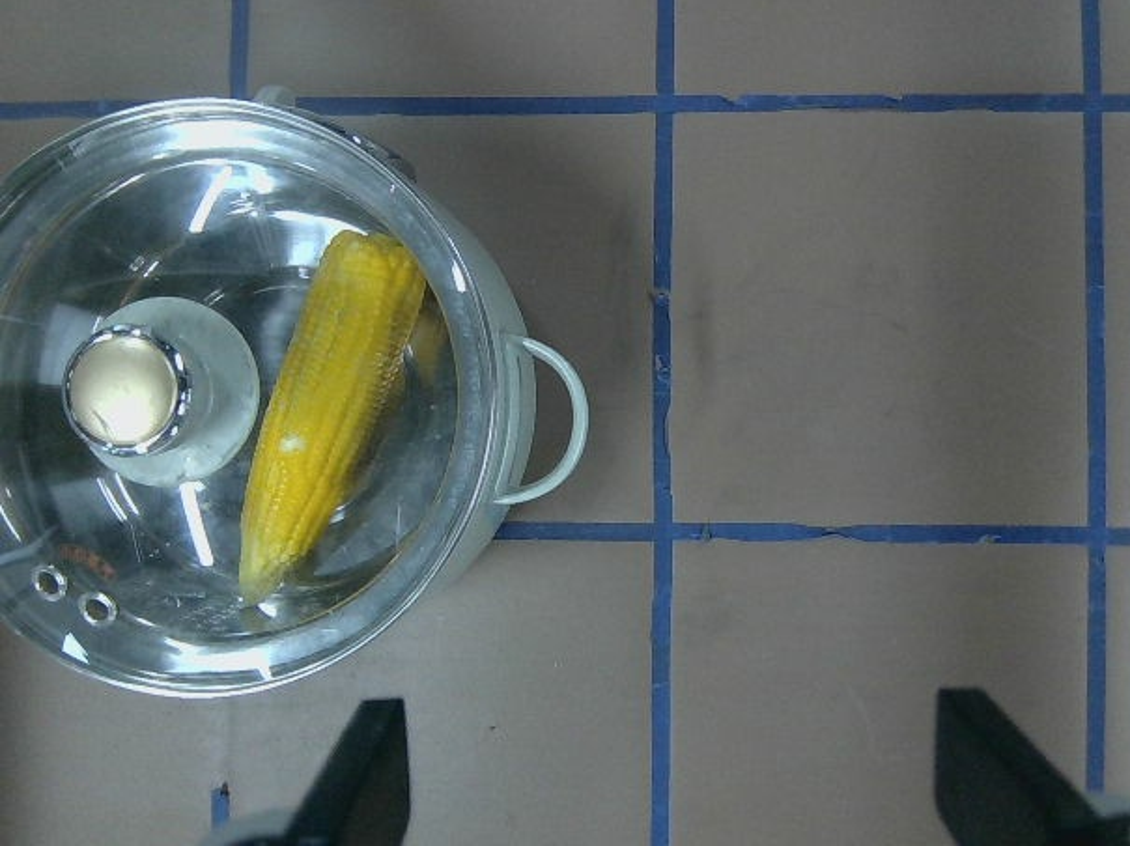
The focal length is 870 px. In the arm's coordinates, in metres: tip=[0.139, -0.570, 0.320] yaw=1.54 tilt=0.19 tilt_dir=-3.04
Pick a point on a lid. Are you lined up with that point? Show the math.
Lid: at (169, 564)
Spot straight below the gripper: (642, 547)
Error right in the picture ≈ -0.226 m
Error up in the picture ≈ 0.002 m
Picture right, in the arm's axes = (cos(yaw), sin(yaw)) = (cos(1.54), sin(1.54)) = (0.031, 1.000)
Picture up, in the arm's axes = (-sin(yaw), cos(yaw)) = (-1.000, 0.031)
Move = error right × picture right + error up × picture up = -0.226 × (0.031, 1.000) + 0.002 × (-1.000, 0.031) = (-0.009, -0.226) m
New position = tip + move = (0.139, -0.570) + (-0.009, -0.226) = (0.130, -0.796) m
Distance to move = √((-0.009)² + (-0.226)²) = 0.226 m
Lined up (within 0.02 m)? 0.226 ≥ 0.02, so no
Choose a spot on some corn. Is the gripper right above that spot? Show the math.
Corn: at (337, 409)
Spot straight below the gripper: (642, 547)
Error right in the picture ≈ -0.137 m
Error up in the picture ≈ 0.073 m
Picture right, in the arm's axes = (cos(yaw), sin(yaw)) = (cos(1.54), sin(1.54)) = (0.031, 1.000)
Picture up, in the arm's axes = (-sin(yaw), cos(yaw)) = (-1.000, 0.031)
Move = error right × picture right + error up × picture up = -0.137 × (0.031, 1.000) + 0.073 × (-1.000, 0.031) = (-0.077, -0.135) m
New position = tip + move = (0.139, -0.570) + (-0.077, -0.135) = (0.062, -0.705) m
Distance to move = √((-0.077)² + (-0.135)²) = 0.155 m
Lined up (within 0.02 m)? 0.155 ≥ 0.02, so no
